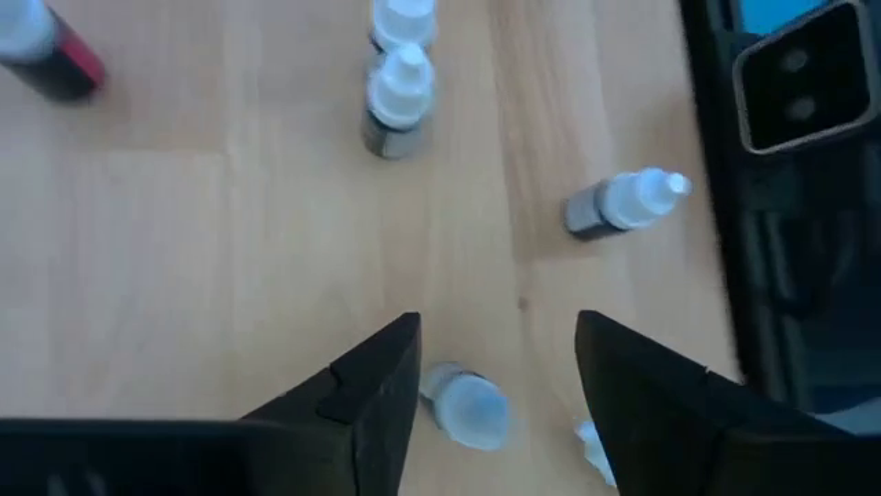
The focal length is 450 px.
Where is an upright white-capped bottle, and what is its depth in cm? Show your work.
Pixel: (465, 411)
Opposite edges: (450, 437), (481, 376)
Span in pixels = √((481 - 450)² + (437 - 376)²) = 68 px
Physical span ≈ 1.9 cm
Distance = focal length · physical span / span in pixels = 450 · 1.9 / 68 = 12.6 cm
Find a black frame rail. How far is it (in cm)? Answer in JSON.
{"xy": [785, 276], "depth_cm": 18.8}
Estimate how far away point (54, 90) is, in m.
0.13
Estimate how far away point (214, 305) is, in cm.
13.9
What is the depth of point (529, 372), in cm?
16.4
